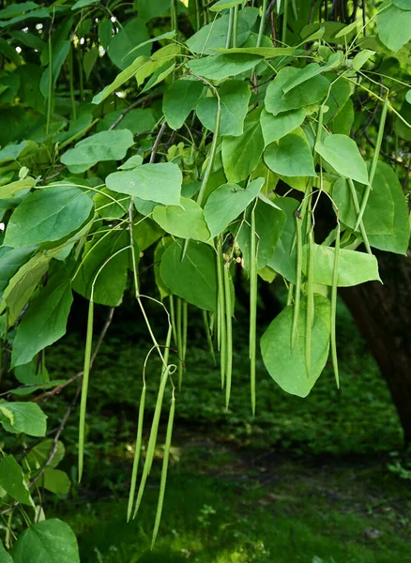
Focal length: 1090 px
Who's farther from the camera here, the surface at (x=312, y=343) or the surface at (x=114, y=49)? Reply in plain English.
=> It would be the surface at (x=114, y=49).
Let me know the depth of the long green seed pod located at (x=252, y=310). Reply in plain English.
=> 1.56 meters or so.
Please report the distance between the lens and the green leaf located at (x=296, y=359). Reply in plain English.
=> It's roughly 1.61 meters from the lens.
Say the depth of the surface at (x=338, y=80). Reply in plain English.
=> 1.70 meters.
Could you estimate how far the surface at (x=55, y=199) is from the camera? Reply in plain English.
=> 1.66 meters or so.
Say how far the surface at (x=312, y=343) is from the green leaf located at (x=296, y=359). Reply in plain English.
=> My estimate is 0.03 meters.
how far between the long green seed pod located at (x=252, y=310) and the surface at (x=114, y=49)
Reply in plain English.
=> The distance is about 1.01 meters.
